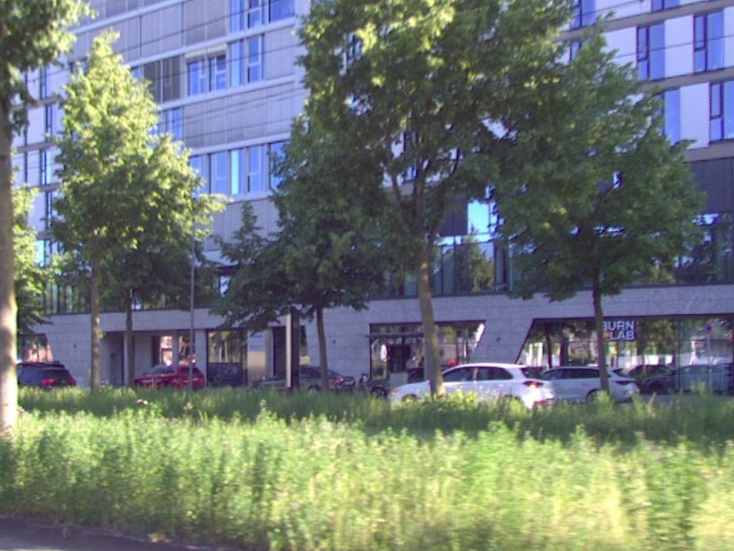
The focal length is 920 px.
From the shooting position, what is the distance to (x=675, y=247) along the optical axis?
88.2 feet

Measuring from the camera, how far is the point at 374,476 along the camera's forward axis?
7477 mm

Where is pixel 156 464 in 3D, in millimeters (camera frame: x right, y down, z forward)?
(-1784, 1546, 7517)

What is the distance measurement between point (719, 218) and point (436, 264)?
25.0 metres

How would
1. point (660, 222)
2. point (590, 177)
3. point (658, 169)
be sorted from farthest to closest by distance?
1. point (658, 169)
2. point (660, 222)
3. point (590, 177)

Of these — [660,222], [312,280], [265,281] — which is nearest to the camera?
[660,222]

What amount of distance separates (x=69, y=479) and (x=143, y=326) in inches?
1947

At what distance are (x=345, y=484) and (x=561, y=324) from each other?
3747 cm

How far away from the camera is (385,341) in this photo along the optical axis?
4786 centimetres

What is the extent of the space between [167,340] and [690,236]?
125ft

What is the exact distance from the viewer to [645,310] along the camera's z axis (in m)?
41.8

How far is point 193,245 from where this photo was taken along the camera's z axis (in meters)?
39.1

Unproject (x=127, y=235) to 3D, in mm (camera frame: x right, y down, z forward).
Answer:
(-6228, -1039, 23423)

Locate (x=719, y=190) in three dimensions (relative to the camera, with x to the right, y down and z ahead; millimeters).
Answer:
(14382, -3338, 40936)

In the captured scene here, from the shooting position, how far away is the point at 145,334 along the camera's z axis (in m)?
58.1

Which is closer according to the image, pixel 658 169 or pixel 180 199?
pixel 180 199

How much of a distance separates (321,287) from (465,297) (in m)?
16.5

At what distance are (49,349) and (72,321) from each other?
287 cm

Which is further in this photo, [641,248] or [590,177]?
[641,248]

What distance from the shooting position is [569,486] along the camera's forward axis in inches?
257

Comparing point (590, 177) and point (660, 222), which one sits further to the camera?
point (660, 222)

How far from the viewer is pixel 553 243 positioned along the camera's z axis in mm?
28498

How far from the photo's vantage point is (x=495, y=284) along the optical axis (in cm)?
4539
